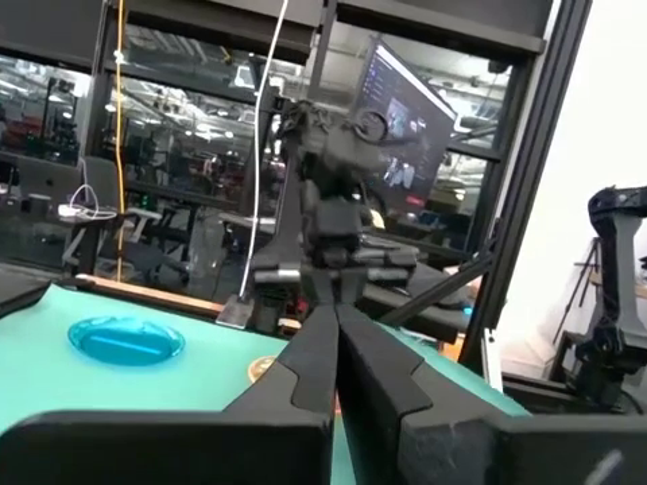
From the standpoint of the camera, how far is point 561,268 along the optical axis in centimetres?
343.3

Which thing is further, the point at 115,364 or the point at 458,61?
the point at 458,61

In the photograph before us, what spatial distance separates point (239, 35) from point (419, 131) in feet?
7.152

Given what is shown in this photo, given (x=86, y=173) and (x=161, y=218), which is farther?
(x=161, y=218)

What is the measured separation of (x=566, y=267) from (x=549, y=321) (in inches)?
16.97

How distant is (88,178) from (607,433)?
8.483 feet

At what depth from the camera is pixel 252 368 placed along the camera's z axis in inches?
23.87

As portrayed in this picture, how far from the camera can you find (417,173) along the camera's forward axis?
1437 mm

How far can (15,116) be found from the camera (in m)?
3.163

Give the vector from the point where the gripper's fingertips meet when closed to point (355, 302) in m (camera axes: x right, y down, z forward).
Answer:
(0.031, 0.045, 0.365)

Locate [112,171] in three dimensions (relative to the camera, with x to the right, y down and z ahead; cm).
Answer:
(-122.1, -40.9, 243.4)

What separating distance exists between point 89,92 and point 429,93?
264.6 cm

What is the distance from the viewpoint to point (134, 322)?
2.100 feet

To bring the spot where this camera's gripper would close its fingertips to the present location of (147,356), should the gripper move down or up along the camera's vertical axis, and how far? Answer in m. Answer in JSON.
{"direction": "down", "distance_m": 0.134}

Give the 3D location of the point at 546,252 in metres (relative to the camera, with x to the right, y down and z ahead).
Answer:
(1.691, 0.078, 3.444)

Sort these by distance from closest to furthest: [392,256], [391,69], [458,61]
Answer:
1. [392,256]
2. [391,69]
3. [458,61]

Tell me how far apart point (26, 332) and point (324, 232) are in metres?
0.424

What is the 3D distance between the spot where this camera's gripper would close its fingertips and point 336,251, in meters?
0.357

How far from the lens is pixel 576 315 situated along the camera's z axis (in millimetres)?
3444

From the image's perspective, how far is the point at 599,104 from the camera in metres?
3.273

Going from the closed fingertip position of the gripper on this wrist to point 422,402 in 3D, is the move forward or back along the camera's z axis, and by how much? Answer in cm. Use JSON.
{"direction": "back", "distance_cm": 4.9}

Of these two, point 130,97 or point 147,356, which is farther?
point 130,97

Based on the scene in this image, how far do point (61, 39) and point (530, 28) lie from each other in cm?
321.0

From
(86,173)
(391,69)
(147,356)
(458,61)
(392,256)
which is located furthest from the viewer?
(458,61)

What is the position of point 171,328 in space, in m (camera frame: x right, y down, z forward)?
(-0.240, 0.135, 0.671)

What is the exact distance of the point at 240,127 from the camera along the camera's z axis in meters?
3.412

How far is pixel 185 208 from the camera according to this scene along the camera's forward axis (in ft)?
11.070
